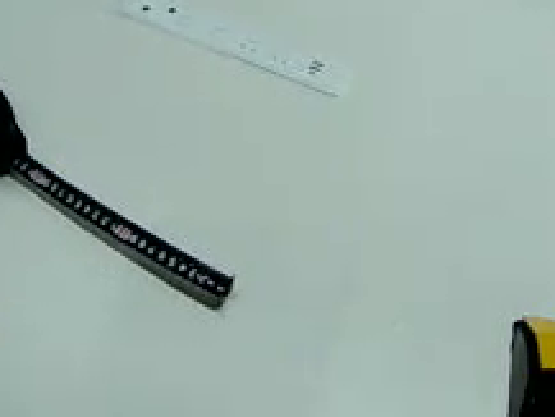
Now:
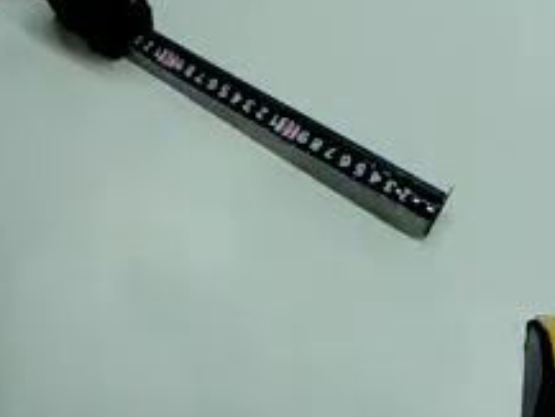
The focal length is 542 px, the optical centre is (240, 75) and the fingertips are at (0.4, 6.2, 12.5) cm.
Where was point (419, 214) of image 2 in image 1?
[213, 293]
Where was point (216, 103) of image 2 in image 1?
[72, 213]
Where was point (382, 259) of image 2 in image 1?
[193, 325]
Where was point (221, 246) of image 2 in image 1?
[78, 315]
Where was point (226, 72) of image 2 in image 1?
[79, 190]
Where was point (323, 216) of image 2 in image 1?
[150, 295]
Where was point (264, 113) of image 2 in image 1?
[106, 221]
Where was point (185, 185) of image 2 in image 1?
[52, 272]
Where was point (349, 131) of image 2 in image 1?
[167, 233]
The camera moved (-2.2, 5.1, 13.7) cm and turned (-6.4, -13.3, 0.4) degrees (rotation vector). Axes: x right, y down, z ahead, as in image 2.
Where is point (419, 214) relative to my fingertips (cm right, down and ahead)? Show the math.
Same point in image 1: (213, 293)
Lens distortion: too large to triangulate
Depth: about 27.2 cm
Right of the camera: about 9.6 cm
Down from the camera: about 7.5 cm
Offset = (right, down, depth) - fingertips = (9.6, 7.5, 27.2) - (0.4, 6.2, 12.5) = (9.2, 1.3, 14.7) cm
If I closed now, would that point be between the fingertips? no
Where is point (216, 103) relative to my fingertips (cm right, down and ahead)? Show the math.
Same point in image 1: (72, 213)
Lens distortion: too large to triangulate
Depth: about 33.9 cm
Right of the camera = (x - centre x) * depth / focal length = (216 - 240) * 33.9 / 542 = -1.5 cm
Down from the camera = (y - centre y) * depth / focal length = (103 - 75) * 33.9 / 542 = 1.8 cm
Offset = (right, down, depth) - fingertips = (-1.5, 1.8, 33.9) - (0.4, 6.2, 12.5) = (-1.9, -4.4, 21.4) cm
If I closed now, would that point be between the fingertips? no
